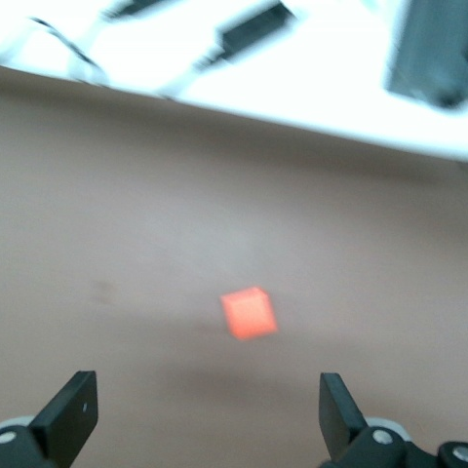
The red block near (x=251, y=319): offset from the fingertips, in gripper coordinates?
3.1 centimetres right, 6.1 centimetres down and 28.9 centimetres forward.
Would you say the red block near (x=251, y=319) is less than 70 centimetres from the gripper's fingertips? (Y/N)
Y.
